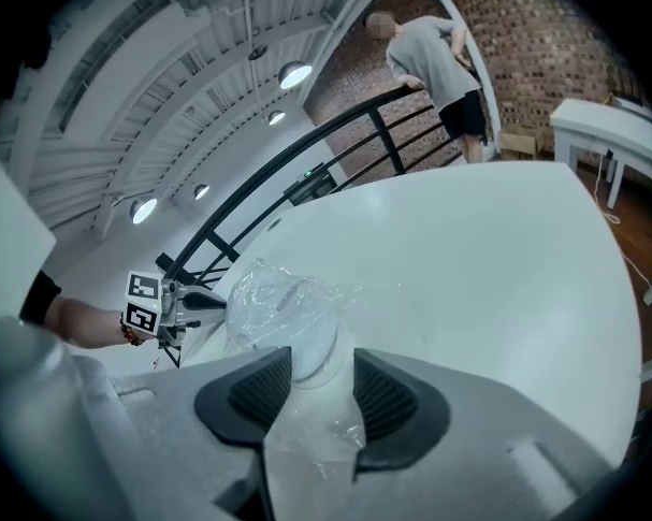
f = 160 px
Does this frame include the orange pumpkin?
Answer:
no
is the black rail at pixel (289, 153) closer than 73 inches to the camera
Answer:
yes
